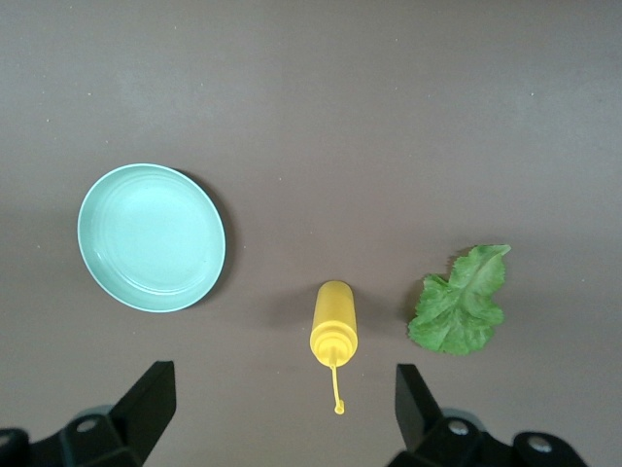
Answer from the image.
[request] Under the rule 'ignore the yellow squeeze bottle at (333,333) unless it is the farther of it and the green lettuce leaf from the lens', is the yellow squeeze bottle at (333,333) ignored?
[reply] Yes
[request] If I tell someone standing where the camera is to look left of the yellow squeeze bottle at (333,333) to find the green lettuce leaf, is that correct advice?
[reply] No
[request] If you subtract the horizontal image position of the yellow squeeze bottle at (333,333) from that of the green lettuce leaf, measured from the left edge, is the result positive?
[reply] Yes
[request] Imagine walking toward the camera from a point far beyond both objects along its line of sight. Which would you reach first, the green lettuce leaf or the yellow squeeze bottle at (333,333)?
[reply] The green lettuce leaf
